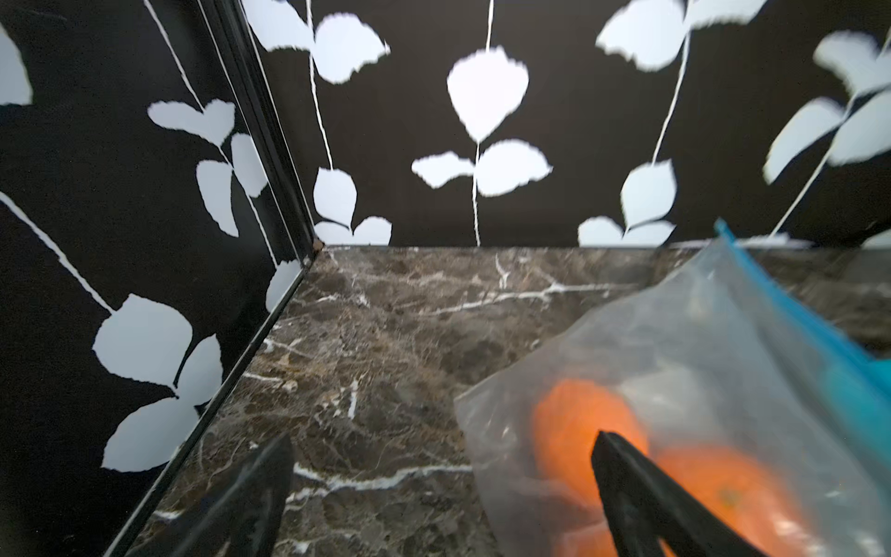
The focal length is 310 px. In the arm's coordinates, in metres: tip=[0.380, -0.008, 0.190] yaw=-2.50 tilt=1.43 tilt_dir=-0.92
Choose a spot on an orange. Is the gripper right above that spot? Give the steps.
Orange: pixel (580, 411)
Going straight down, the gripper lands: below the picture
Offset right in the picture ≈ 0.096 m
Offset up in the picture ≈ 0.078 m
Picture right, in the arm's axes = (cos(yaw), sin(yaw)) = (cos(-2.50), sin(-2.50)) = (-0.801, -0.598)
Picture up, in the arm's axes = (-sin(yaw), cos(yaw)) = (0.598, -0.801)
Move = offset right × picture right + offset up × picture up = 0.096 × (-0.801, -0.598) + 0.078 × (0.598, -0.801) = (-0.030, -0.120) m
New position = tip + move = (0.380, -0.008) + (-0.030, -0.120) = (0.350, -0.128) m
Length of the move = √((-0.030)² + (-0.120)²) = 0.124 m
Lined up (within 0.02 m)? 0.124 ≥ 0.02, so no
